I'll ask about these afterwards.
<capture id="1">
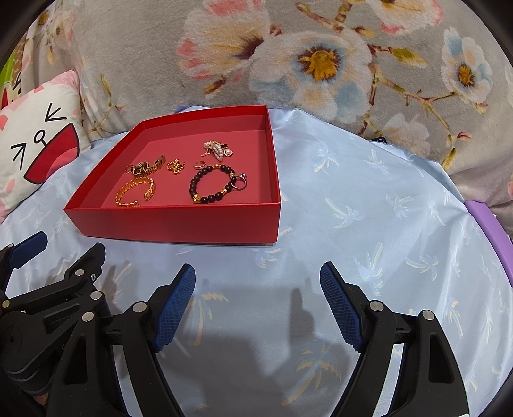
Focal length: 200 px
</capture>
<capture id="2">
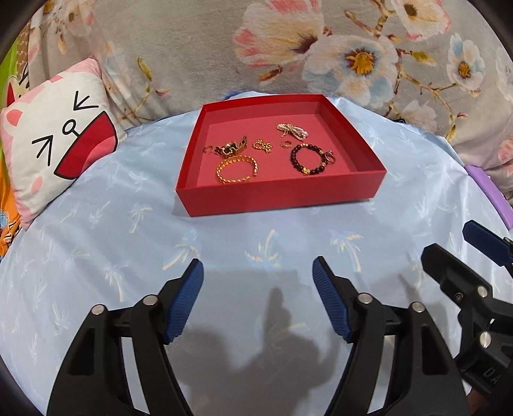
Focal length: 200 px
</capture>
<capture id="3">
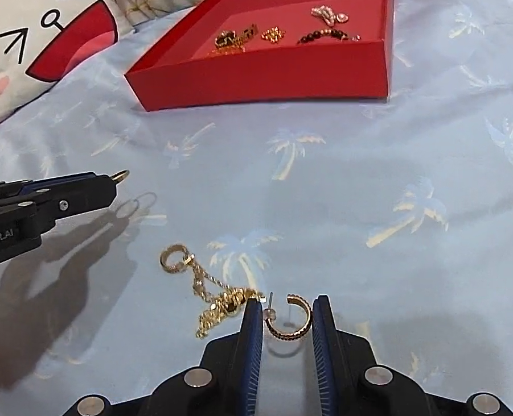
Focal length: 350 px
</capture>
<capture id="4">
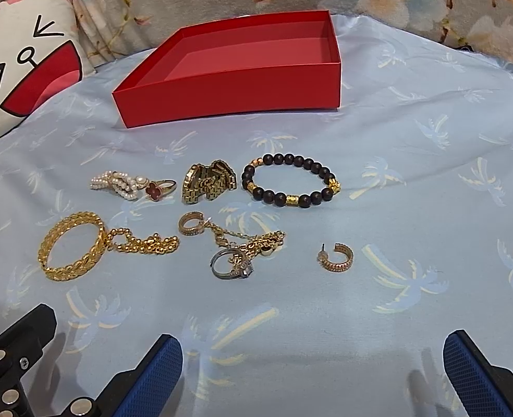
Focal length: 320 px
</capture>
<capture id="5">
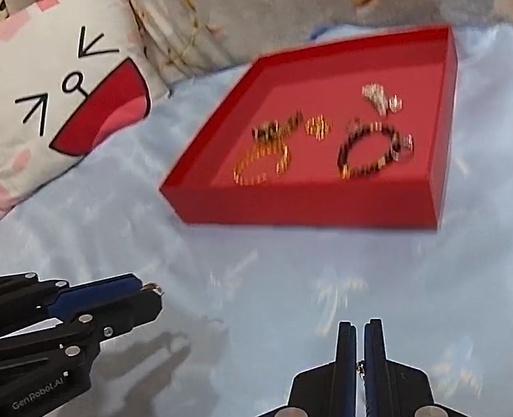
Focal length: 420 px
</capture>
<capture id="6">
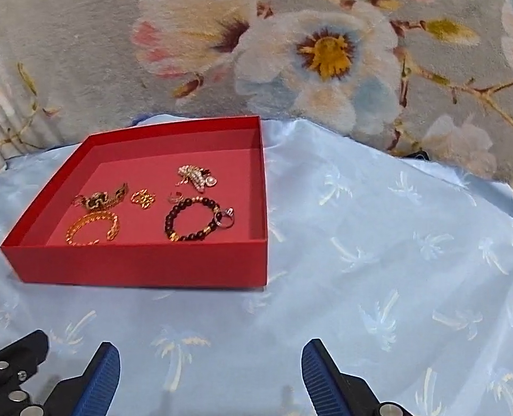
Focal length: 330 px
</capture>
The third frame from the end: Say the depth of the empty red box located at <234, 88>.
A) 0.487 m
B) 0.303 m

B

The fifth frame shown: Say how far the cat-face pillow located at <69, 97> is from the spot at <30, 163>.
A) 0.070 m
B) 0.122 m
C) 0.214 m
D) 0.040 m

B

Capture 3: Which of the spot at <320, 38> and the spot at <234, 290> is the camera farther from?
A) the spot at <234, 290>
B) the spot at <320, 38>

B

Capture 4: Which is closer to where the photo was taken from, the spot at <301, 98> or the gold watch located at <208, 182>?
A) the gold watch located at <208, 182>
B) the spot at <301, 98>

A

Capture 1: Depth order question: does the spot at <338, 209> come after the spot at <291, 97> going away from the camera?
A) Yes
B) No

B

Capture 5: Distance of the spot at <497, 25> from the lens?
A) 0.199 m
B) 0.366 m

B

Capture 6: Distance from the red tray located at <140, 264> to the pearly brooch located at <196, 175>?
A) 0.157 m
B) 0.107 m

A

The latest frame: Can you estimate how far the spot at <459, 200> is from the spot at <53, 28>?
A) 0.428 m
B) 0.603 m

B

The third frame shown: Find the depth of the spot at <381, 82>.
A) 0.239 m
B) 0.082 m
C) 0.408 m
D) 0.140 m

A

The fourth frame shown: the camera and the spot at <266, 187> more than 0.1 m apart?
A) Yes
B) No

A

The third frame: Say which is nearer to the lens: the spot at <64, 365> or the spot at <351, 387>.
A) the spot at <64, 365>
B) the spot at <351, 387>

B

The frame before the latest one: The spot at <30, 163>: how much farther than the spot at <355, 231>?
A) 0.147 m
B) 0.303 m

B

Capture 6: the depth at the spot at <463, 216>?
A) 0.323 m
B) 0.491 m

A

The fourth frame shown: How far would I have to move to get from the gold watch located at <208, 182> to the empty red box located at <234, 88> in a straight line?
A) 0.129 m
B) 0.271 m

A

